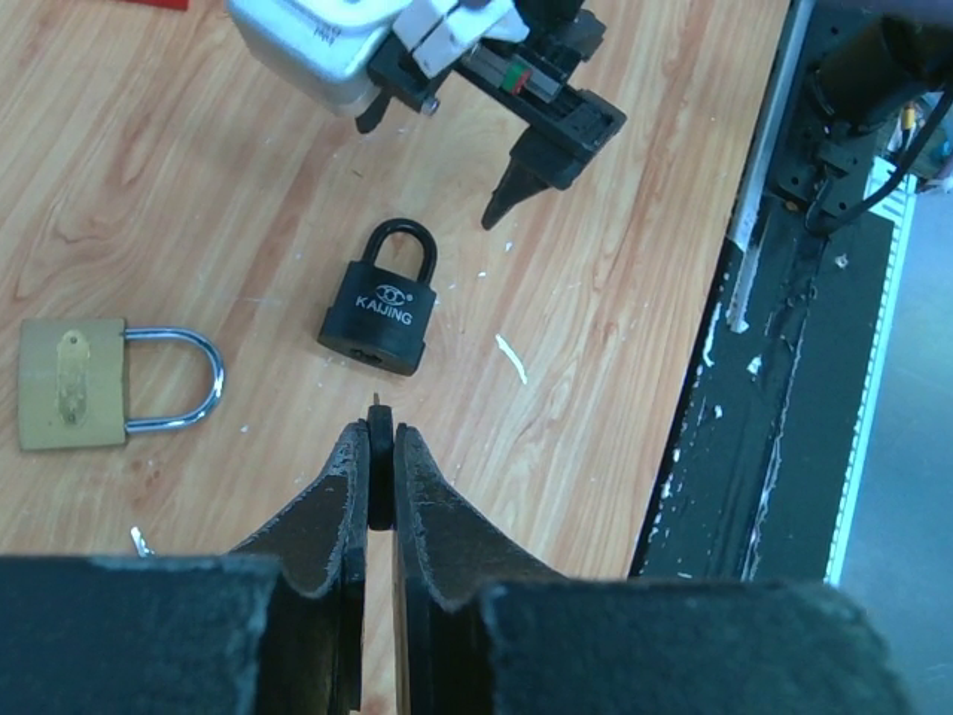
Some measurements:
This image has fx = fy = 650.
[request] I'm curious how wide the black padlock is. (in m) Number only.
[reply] 0.052
